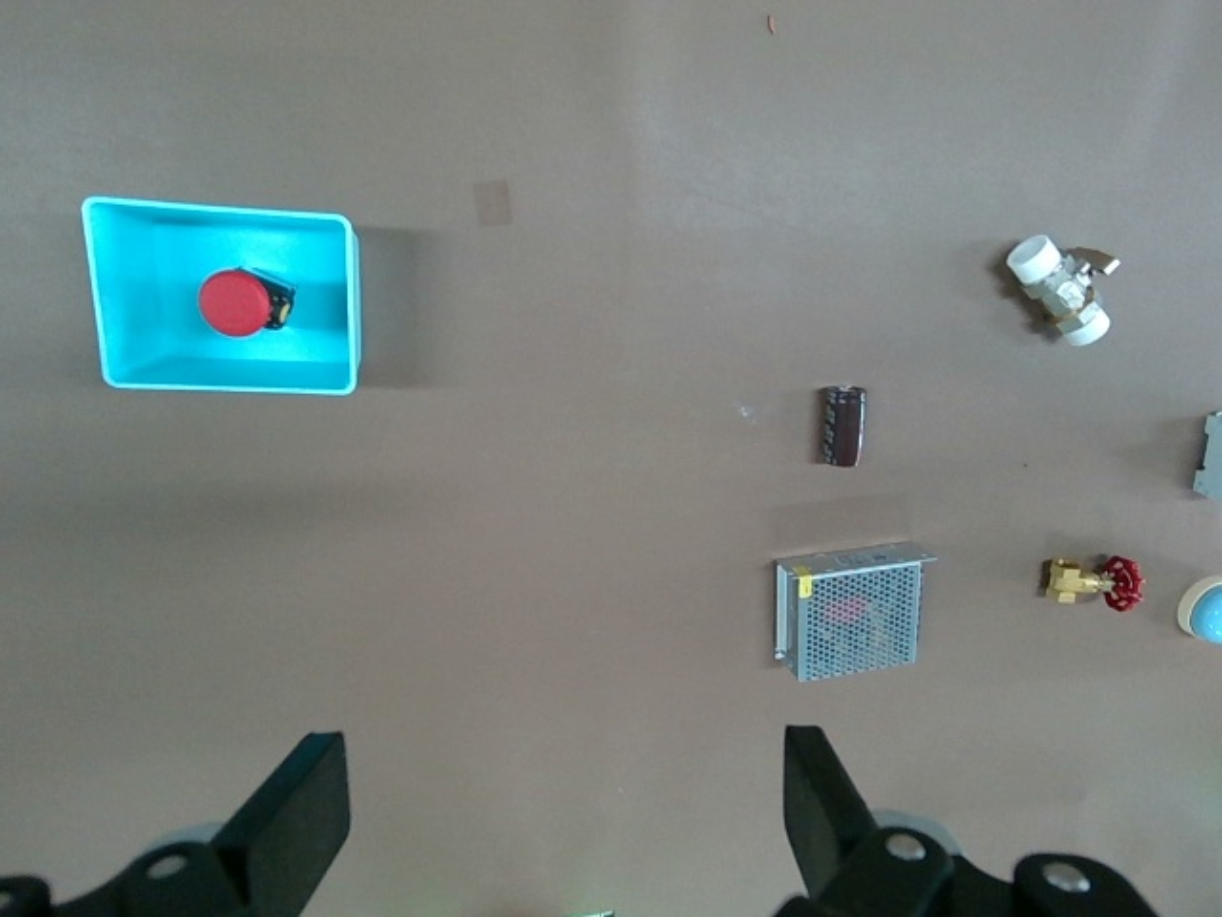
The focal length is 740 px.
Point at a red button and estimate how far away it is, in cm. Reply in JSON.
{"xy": [235, 304], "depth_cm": 43.0}
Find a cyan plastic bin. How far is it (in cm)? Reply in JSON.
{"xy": [155, 249], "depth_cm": 48.1}
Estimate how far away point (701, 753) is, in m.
0.673
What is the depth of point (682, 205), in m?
0.535
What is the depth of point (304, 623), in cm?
57.2
